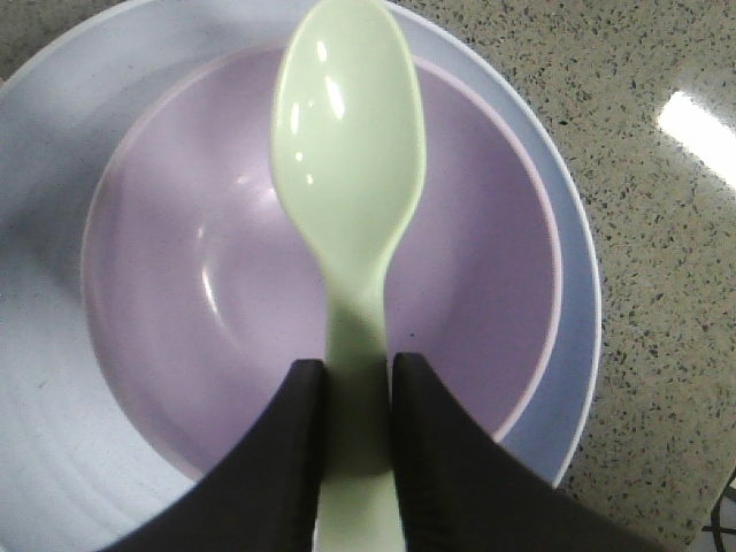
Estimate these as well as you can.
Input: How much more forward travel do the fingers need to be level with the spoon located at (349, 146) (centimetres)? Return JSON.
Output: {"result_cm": 1.5}
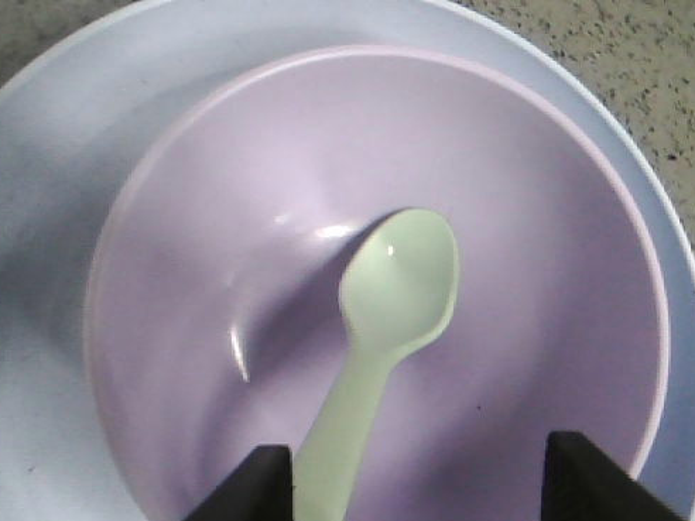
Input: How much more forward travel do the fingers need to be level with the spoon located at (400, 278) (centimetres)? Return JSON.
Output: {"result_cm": 8.8}
